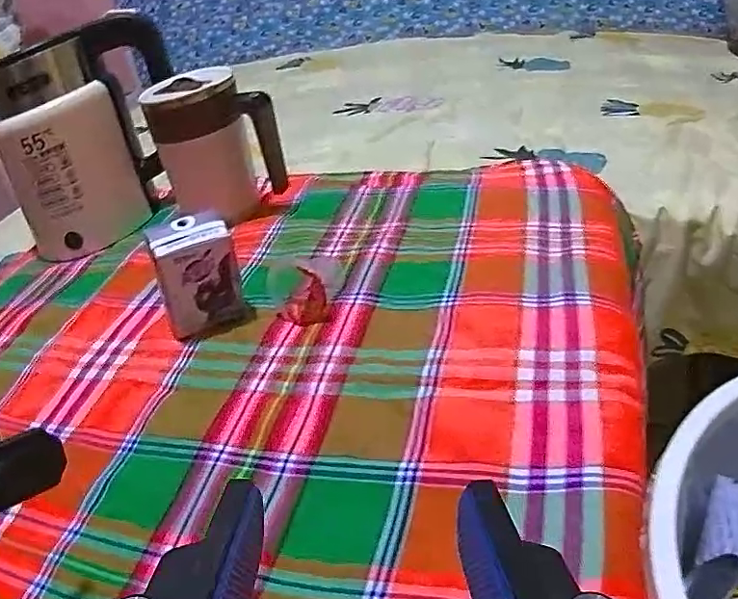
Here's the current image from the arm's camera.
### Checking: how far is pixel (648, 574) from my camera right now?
Around 19.8cm.

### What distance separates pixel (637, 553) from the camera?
Around 20.9cm.

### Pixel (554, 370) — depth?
It's 30.4cm away.

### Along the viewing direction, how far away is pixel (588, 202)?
The camera is 45.8cm from pixel (588, 202).

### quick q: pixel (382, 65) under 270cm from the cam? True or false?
True

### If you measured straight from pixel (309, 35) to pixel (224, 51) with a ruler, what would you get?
Around 24.4cm.

